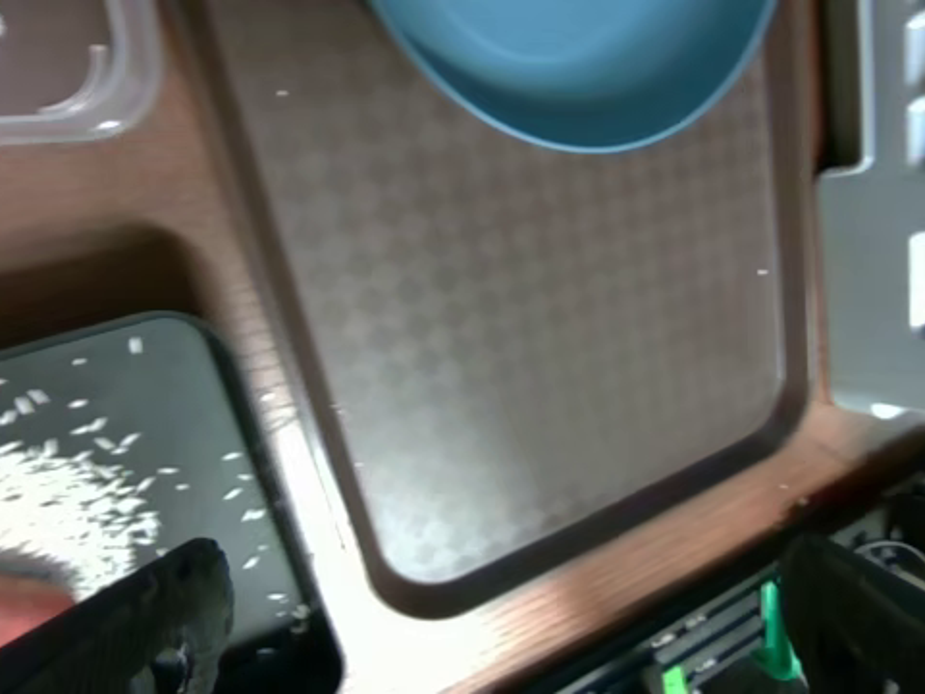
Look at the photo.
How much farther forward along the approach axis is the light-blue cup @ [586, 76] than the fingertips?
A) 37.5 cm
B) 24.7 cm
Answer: B
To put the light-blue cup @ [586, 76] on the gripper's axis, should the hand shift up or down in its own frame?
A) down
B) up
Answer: B
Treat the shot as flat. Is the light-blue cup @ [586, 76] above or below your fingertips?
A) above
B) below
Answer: A
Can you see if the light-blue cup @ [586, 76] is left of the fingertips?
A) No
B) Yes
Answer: A
